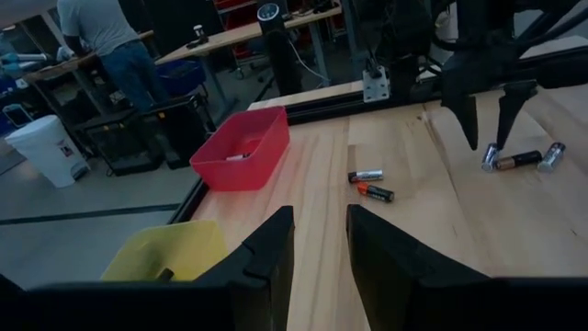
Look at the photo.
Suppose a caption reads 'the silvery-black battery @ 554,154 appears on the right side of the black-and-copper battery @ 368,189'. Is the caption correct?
yes
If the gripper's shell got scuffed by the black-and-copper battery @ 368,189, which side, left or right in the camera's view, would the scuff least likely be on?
left
